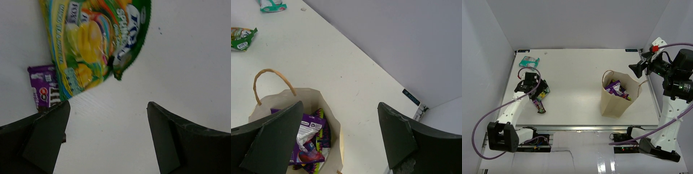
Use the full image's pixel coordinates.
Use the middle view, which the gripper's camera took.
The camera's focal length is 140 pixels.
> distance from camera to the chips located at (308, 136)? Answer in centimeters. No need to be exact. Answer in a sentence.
The chips located at (308, 136) appears at a camera distance of 35 cm.
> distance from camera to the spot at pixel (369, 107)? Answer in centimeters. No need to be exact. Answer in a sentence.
The spot at pixel (369, 107) appears at a camera distance of 64 cm.
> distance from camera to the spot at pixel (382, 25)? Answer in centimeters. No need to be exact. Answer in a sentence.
The spot at pixel (382, 25) appears at a camera distance of 64 cm.
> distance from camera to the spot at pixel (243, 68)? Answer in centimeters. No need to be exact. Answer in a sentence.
The spot at pixel (243, 68) appears at a camera distance of 57 cm.
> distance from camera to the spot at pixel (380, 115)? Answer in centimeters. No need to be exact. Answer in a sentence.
The spot at pixel (380, 115) appears at a camera distance of 14 cm.
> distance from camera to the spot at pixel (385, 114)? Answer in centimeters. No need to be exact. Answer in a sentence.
The spot at pixel (385, 114) appears at a camera distance of 13 cm.
